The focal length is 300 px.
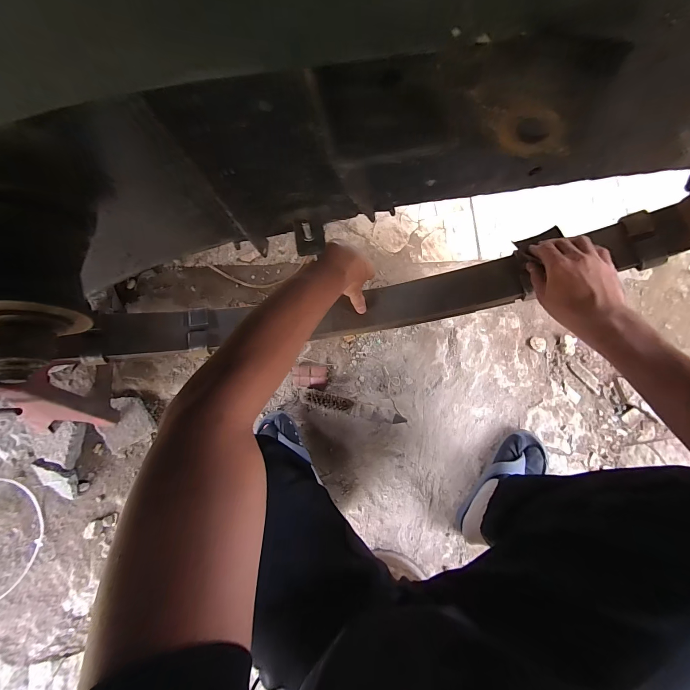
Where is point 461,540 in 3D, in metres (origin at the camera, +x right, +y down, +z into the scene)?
(0.243, 0.408, 0.633)

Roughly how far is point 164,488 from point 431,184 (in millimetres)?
248

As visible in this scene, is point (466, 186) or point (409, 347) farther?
point (409, 347)

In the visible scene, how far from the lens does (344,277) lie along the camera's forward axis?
1.099 ft

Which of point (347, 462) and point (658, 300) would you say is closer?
point (347, 462)

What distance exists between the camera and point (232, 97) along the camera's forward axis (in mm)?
138

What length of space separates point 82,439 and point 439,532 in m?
0.80

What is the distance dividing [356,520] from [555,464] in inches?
17.17

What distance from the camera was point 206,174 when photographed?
14.0 cm

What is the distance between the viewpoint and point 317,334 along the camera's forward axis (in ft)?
1.57

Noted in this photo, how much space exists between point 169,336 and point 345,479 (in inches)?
17.87

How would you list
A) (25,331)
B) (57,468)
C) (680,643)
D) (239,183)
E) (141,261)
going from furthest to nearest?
1. (57,468)
2. (680,643)
3. (141,261)
4. (239,183)
5. (25,331)

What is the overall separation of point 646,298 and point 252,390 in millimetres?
990

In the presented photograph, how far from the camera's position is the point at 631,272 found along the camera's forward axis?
2.529 feet

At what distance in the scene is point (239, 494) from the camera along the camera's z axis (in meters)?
0.20

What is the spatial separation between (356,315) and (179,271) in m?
0.54

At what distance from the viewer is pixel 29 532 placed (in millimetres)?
639

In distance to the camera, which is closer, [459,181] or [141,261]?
[459,181]

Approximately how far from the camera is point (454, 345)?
706mm

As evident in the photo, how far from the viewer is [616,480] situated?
32.7 centimetres

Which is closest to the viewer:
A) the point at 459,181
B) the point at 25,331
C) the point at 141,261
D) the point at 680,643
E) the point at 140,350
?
the point at 25,331

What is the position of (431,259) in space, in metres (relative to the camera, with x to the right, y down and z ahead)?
(0.225, -0.221, 0.785)

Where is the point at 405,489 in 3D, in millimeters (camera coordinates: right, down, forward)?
(133, 316, 663)
